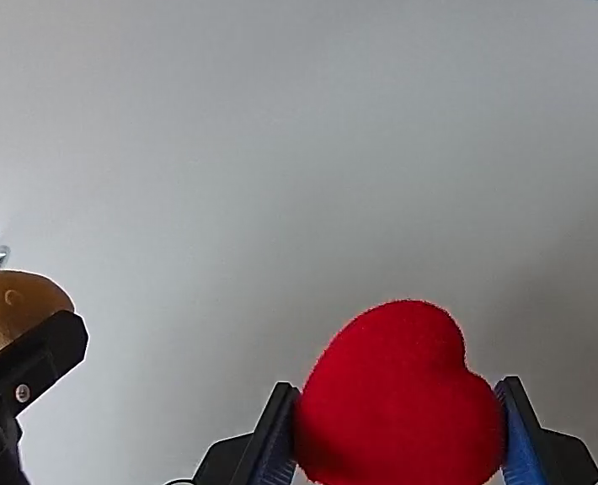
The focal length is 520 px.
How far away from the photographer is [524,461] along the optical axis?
8.4 centimetres

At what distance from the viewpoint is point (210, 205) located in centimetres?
35.1

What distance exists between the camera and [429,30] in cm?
41.3

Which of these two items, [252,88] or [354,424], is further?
[252,88]

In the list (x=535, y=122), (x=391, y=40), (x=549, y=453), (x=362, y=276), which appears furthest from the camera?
(x=391, y=40)

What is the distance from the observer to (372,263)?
25.5cm

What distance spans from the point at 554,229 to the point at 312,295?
0.402ft

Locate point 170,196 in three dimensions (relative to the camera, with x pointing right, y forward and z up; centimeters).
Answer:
(-9.8, 38.5, 3.5)

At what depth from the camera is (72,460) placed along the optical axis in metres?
0.249

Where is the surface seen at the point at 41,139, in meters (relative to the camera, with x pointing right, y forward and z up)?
(-0.260, 0.464, 0.102)

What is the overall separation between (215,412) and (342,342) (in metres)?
0.139

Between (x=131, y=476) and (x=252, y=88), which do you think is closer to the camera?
(x=131, y=476)

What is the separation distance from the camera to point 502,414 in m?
0.100

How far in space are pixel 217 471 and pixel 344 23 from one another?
491 millimetres

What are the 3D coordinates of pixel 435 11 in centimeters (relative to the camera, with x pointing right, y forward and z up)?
(12.0, 43.7, 21.8)

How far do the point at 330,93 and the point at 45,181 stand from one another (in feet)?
0.998

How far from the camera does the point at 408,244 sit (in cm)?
25.3

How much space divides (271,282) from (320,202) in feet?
0.196

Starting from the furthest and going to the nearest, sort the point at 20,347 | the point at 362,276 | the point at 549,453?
the point at 362,276, the point at 20,347, the point at 549,453

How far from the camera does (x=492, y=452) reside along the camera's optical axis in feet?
0.310

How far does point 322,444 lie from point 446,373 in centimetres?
3.1

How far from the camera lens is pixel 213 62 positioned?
0.507 m

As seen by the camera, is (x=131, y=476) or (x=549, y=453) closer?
(x=549, y=453)
